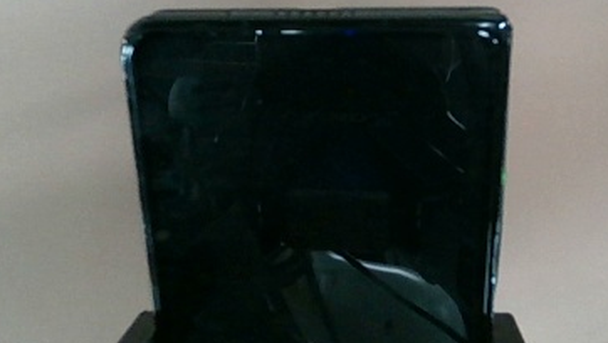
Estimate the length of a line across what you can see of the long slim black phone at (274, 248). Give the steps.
Real size: about 7.0 cm
Endpoints: (148, 248), (496, 248)
Size in pixels = 496 - 148 = 348 px
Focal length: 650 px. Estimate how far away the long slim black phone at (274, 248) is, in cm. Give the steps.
Depth = focal length * real size / size in pixels = 650 * 7.0 / 348 = 13.1 cm
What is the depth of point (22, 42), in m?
0.31
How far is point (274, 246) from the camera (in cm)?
13.0
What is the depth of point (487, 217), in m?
0.13
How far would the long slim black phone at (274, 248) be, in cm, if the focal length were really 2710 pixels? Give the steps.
Depth = focal length * real size / size in pixels = 2710 * 7.0 / 348 = 54.5 cm
